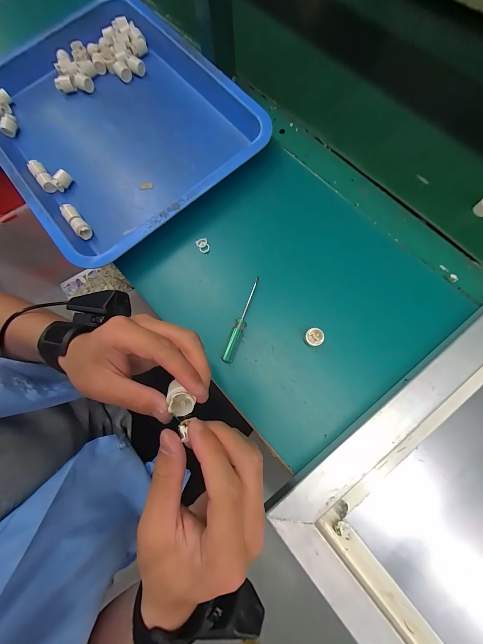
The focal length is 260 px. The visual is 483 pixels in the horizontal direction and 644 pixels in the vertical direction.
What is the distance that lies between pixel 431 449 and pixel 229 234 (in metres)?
0.389

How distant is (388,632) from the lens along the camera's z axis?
0.783 feet

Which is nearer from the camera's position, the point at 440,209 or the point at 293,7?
the point at 440,209

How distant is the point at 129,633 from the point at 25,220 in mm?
1089

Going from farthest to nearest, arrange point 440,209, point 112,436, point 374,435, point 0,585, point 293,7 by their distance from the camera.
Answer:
point 293,7
point 440,209
point 112,436
point 374,435
point 0,585

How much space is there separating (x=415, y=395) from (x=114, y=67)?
67.1 centimetres

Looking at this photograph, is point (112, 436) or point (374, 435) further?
point (112, 436)

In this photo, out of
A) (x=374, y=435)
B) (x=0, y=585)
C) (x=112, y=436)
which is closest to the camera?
(x=0, y=585)

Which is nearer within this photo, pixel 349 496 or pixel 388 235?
pixel 349 496

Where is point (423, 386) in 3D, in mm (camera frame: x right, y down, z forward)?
(201, 71, 282)

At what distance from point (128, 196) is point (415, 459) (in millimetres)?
696

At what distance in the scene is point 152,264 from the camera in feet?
1.328

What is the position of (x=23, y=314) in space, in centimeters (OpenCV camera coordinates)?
(-23.6, -0.8, 27.8)

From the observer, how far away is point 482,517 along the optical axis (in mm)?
271

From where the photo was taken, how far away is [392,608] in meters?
0.257

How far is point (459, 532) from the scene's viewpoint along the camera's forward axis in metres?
0.271

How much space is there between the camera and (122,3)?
1.459 ft

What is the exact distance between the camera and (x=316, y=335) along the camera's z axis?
31.4 cm

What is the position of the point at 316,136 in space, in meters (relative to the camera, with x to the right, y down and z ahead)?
(0.115, -0.285, 0.393)

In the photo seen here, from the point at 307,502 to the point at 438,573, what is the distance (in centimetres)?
15.2

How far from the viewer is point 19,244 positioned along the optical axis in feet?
2.881

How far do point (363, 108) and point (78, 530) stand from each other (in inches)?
26.35

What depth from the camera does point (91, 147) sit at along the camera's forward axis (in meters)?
0.505
